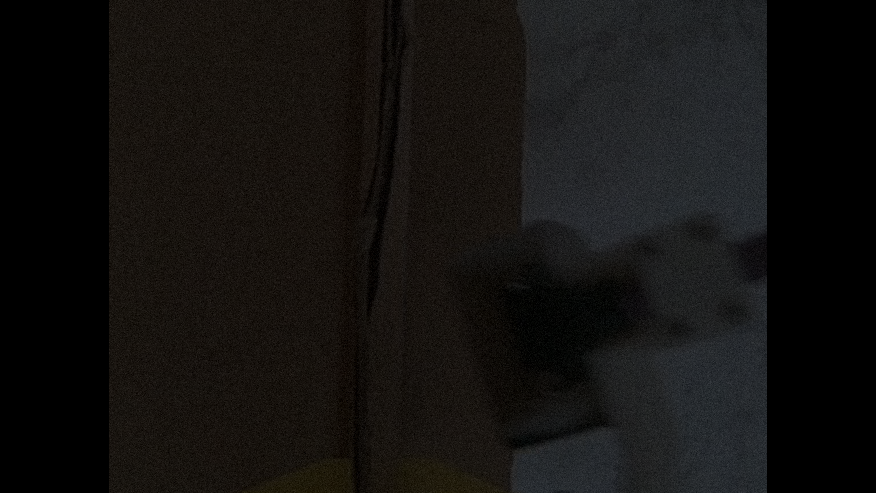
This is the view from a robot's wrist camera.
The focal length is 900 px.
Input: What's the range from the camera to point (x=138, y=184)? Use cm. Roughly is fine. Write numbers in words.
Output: twenty centimetres
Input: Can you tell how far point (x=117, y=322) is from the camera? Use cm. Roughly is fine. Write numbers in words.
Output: twenty centimetres
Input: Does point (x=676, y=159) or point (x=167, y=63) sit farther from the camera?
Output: point (x=676, y=159)
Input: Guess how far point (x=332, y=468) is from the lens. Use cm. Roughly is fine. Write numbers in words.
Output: nine centimetres
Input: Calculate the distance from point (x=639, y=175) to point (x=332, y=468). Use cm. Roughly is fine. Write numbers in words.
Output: thirty-two centimetres
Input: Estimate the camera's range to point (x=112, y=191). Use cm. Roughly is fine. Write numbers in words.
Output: twenty centimetres
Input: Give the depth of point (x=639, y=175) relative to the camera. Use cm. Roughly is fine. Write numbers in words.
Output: thirty-nine centimetres
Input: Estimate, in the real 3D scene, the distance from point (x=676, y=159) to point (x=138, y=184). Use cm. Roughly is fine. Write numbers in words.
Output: twenty-seven centimetres
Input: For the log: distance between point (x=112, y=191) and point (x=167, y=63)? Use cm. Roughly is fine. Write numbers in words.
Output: three centimetres
